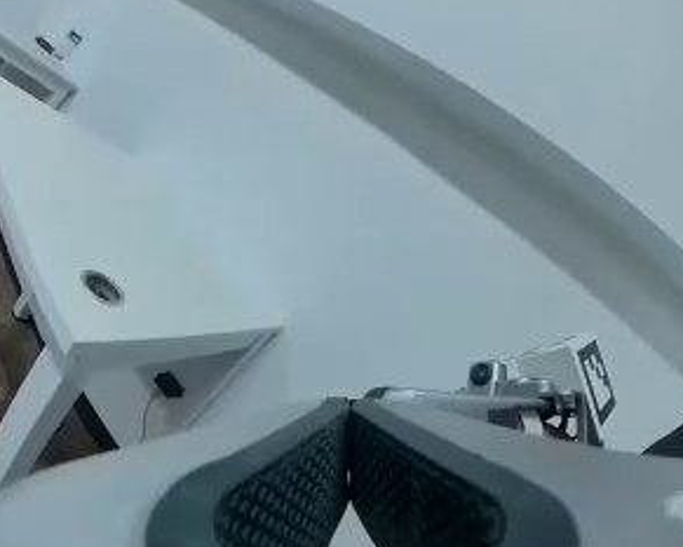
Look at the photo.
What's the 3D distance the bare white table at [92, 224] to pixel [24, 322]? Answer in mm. around 950 mm
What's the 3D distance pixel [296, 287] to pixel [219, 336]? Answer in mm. around 307 mm
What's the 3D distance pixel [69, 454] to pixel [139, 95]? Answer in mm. around 1212 mm
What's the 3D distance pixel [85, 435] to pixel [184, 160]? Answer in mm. around 929 mm
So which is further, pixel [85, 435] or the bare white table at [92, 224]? pixel [85, 435]
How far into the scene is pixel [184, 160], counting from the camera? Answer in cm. around 100.4 cm
